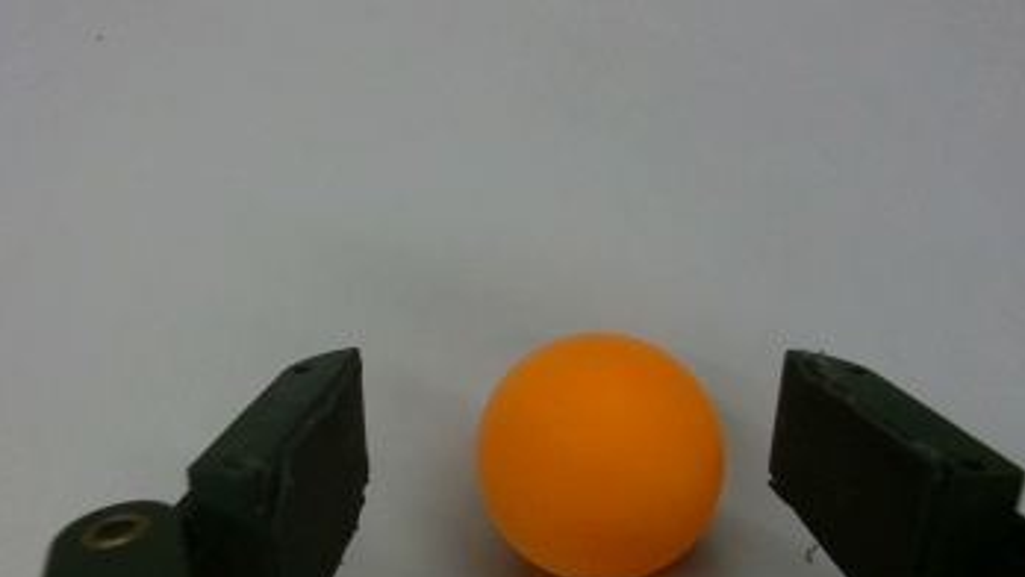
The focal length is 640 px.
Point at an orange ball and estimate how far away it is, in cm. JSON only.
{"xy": [602, 454], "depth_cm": 9.3}
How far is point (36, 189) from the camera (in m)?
0.159
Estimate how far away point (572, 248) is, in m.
0.155
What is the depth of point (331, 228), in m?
0.156
